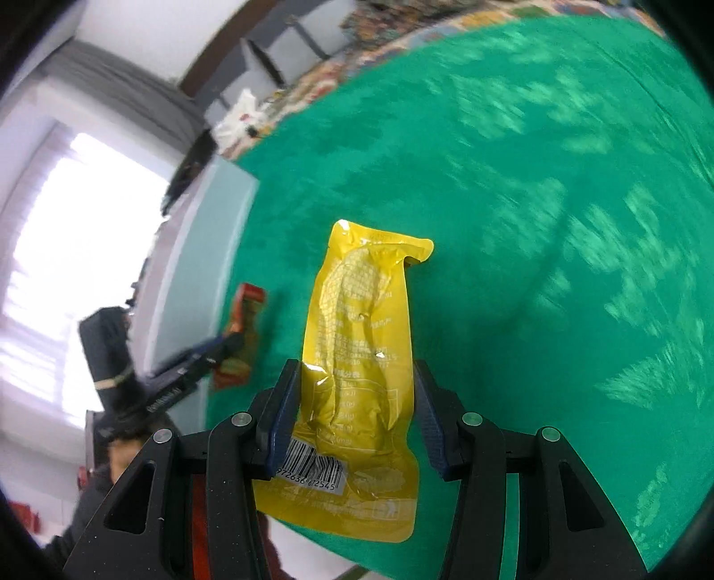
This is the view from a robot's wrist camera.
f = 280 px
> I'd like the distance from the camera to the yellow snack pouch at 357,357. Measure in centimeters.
About 11.1 cm
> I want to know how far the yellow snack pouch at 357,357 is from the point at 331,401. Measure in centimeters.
About 2.1 cm
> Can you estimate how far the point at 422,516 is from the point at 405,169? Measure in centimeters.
About 29.3 cm
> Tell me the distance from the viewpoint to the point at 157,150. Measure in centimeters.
About 131.1 cm
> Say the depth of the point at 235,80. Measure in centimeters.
About 100.9 cm
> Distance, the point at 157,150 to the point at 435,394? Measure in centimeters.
About 208.7 cm
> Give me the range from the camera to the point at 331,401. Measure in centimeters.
About 10.3 cm
